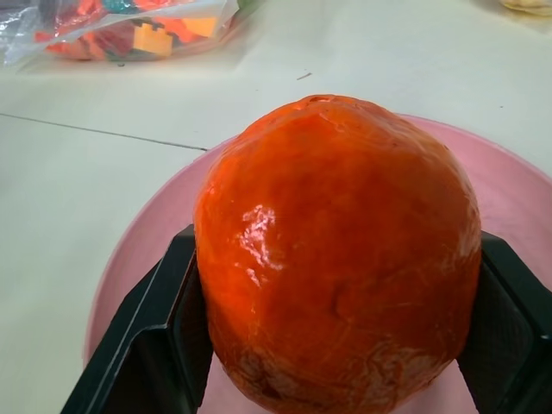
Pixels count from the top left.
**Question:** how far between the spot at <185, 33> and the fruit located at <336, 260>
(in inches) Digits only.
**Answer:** 12.5

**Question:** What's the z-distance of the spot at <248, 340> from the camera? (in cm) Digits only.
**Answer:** 6.1

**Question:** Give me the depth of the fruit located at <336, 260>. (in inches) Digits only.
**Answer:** 2.2

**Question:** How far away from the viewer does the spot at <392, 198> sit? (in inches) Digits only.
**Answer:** 2.3

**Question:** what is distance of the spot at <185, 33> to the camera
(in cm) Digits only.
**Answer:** 31.0

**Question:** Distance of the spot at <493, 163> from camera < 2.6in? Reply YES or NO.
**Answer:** NO

